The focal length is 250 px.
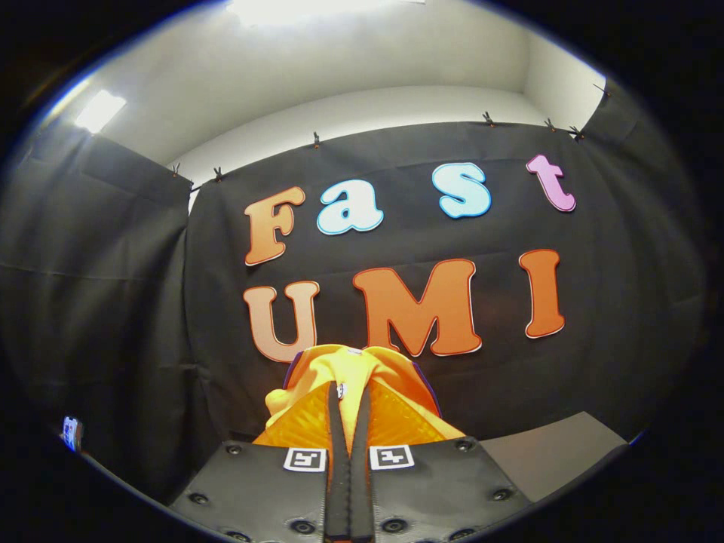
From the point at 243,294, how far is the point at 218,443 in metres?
0.796

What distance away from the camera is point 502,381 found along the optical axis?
1.982 ft

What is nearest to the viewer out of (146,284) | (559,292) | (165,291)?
(559,292)

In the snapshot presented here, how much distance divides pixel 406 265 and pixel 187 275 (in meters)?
0.911

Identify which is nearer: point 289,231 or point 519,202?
point 519,202

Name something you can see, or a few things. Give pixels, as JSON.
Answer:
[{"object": "orange garment", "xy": [354, 373]}]

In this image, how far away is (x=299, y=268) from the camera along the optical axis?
85.0 cm

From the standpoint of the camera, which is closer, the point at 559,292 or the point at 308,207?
the point at 559,292

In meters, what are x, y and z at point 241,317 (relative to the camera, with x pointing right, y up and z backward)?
(-0.471, -0.206, -0.873)

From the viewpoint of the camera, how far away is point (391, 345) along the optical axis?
0.711m

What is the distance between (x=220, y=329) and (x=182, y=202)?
2.531ft

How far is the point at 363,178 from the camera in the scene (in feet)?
2.907

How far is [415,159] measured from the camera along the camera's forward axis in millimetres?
850

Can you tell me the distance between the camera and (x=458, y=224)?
0.748 meters

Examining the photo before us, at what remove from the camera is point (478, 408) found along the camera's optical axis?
60.0 cm

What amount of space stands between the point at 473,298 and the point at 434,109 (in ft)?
4.700

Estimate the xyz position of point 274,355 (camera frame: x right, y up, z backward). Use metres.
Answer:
(-0.313, -0.347, -0.805)

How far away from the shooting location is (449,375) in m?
0.650
